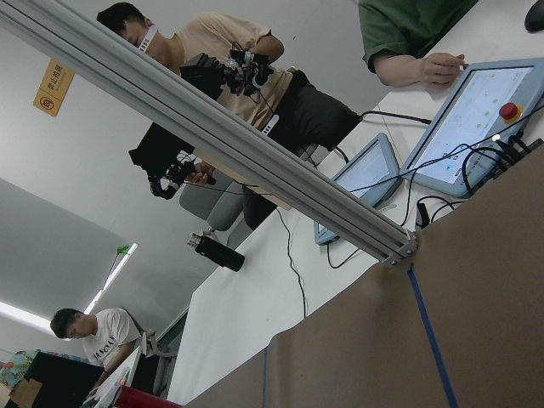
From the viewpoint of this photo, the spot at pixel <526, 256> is 0.478 m away.
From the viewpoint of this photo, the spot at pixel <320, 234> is 1.067 m away.
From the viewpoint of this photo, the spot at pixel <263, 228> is 1.516 m away.
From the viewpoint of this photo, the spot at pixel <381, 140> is 1.042 m away.
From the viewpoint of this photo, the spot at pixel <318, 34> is 2.253 m away.
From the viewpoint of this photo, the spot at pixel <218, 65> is 1.140 m away.
